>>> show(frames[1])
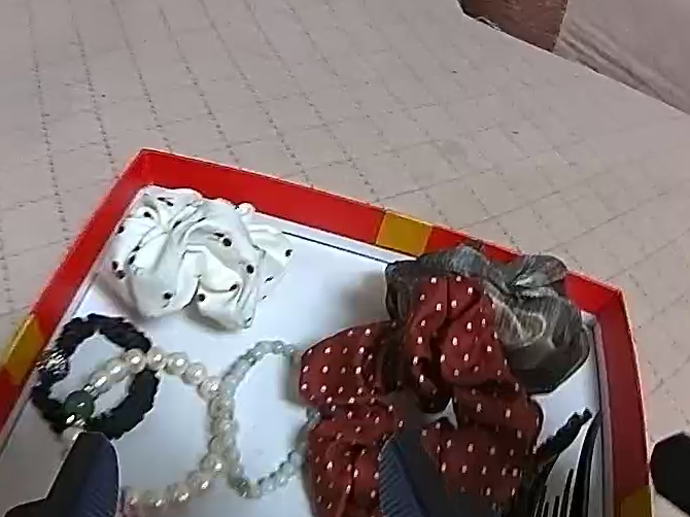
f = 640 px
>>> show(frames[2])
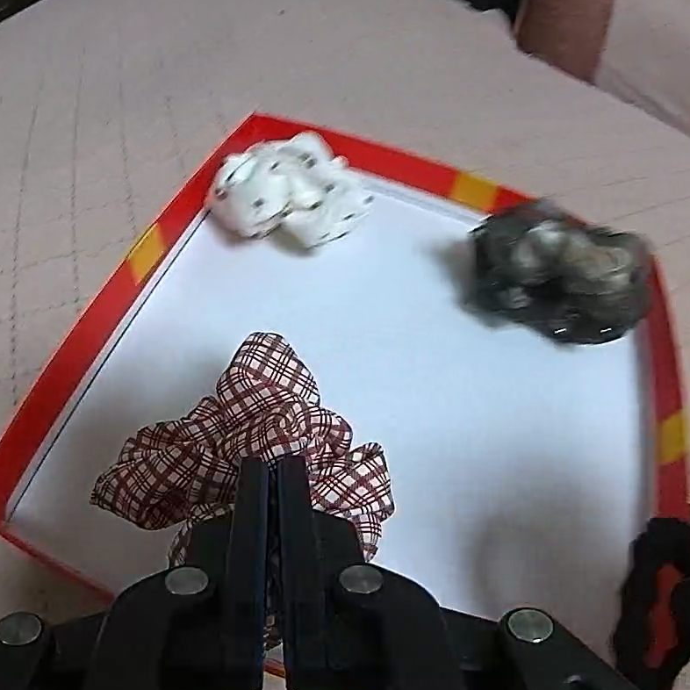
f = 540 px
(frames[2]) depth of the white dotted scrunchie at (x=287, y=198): 23.7 centimeters.
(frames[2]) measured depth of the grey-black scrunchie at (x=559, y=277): 21.1 centimeters.
